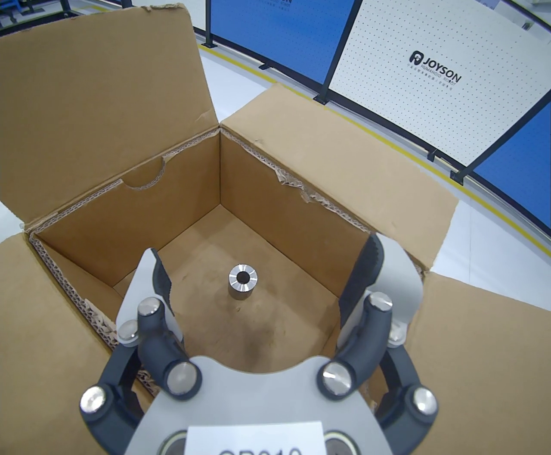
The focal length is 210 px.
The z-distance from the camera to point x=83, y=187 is 6.8 in.
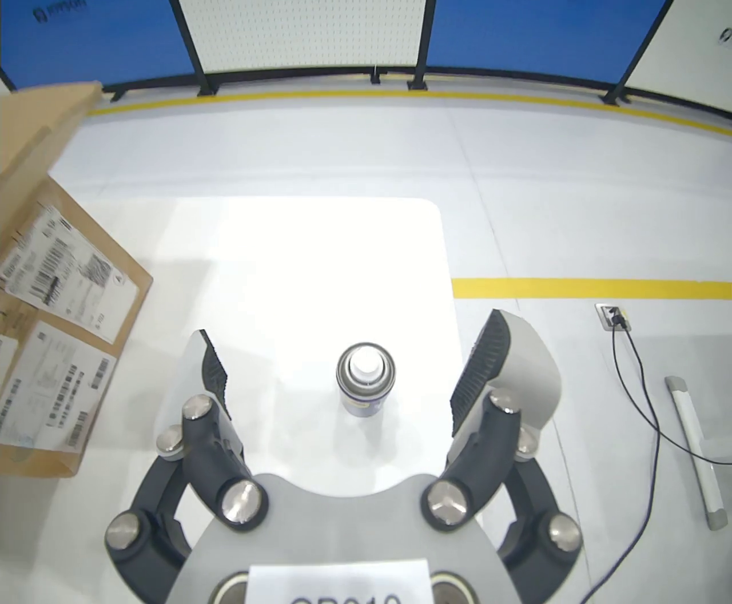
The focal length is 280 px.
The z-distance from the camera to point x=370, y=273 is 13.8 in.
